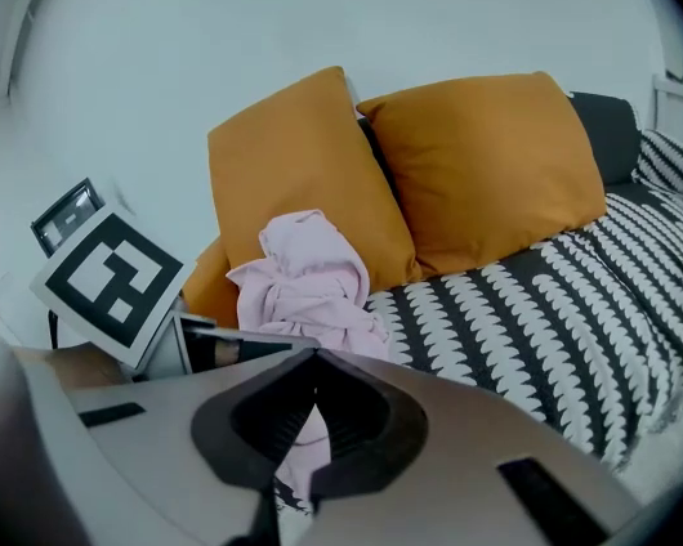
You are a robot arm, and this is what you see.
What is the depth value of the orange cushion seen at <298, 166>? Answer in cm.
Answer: 27.6 cm
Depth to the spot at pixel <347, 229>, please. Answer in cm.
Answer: 27.7 cm
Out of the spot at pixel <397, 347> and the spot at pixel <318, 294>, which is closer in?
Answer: The spot at pixel <318, 294>
